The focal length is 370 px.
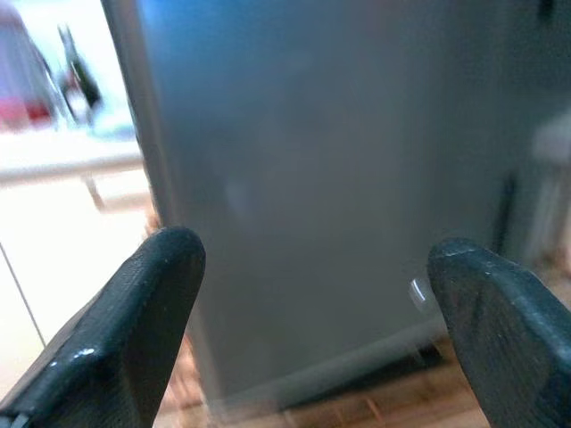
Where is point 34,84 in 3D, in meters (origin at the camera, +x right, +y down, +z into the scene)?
(-0.665, -0.342, 0.943)

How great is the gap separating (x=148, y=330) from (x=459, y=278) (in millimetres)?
68

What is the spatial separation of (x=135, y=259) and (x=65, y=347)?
0.02m

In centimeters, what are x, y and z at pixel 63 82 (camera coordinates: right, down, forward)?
(-63.2, -37.2, 101.3)

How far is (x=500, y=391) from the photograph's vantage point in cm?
7.1

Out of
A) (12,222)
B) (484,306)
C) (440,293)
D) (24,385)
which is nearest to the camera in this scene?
(24,385)

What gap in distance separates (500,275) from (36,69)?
3.878 feet

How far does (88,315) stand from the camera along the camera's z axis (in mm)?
62

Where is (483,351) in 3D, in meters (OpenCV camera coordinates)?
(0.041, 0.029, 0.077)

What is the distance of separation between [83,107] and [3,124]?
283 mm

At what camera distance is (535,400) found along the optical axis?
0.06 metres

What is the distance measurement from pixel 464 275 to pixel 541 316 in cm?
2.1

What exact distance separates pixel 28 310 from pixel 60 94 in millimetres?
596

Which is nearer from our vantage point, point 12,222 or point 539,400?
point 539,400

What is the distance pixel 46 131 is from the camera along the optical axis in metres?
0.84

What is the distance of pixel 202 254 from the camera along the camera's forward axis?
99 millimetres

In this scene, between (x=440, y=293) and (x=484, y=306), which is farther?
(x=440, y=293)

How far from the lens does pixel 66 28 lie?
96.8 cm

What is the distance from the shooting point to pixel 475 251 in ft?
0.27

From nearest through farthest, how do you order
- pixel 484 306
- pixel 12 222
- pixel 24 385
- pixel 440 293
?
pixel 24 385
pixel 484 306
pixel 440 293
pixel 12 222

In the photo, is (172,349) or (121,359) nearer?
(121,359)

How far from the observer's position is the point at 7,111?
0.94m

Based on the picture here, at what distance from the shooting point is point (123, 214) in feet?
2.52
